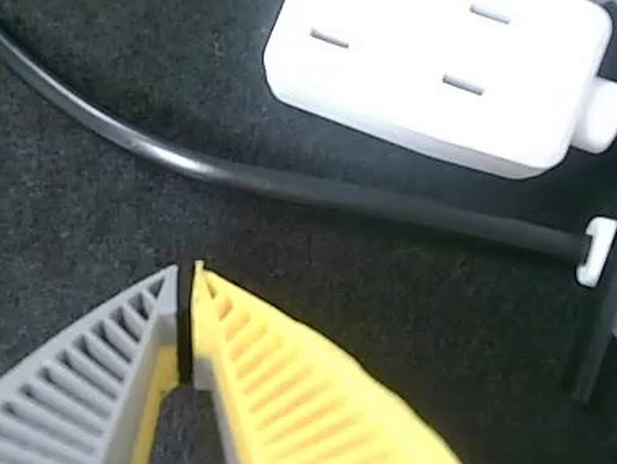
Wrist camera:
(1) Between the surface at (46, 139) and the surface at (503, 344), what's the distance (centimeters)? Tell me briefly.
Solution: The estimated distance from the surface at (503, 344) to the surface at (46, 139) is 9.1 centimeters.
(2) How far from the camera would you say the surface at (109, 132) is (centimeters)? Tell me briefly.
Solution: From the lens, the surface at (109, 132) is about 13.1 centimeters away.
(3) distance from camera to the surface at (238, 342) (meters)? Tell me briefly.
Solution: The range from the camera to the surface at (238, 342) is 0.108 meters.
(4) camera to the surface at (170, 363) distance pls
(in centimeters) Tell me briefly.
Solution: Seen from the camera, the surface at (170, 363) lies at a depth of 11.6 centimeters.
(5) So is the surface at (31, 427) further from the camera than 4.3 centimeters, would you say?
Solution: Yes.
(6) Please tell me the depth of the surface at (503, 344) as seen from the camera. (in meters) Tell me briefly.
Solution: The camera is separated from the surface at (503, 344) by 0.136 meters.
